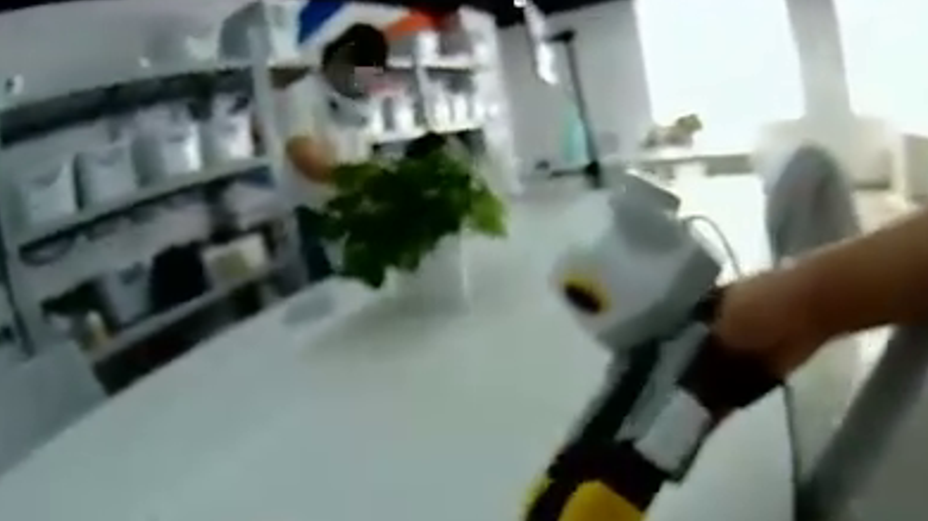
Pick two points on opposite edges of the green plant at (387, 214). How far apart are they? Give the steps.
True size ≈ 29.6 cm
Endpoints: (330, 238), (480, 177)
Apparent size = √((480 - 330)² + (238 - 177)²) = 162 px
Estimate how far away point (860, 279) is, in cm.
23.8
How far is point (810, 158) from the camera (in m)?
0.927
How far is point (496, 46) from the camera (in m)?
4.837
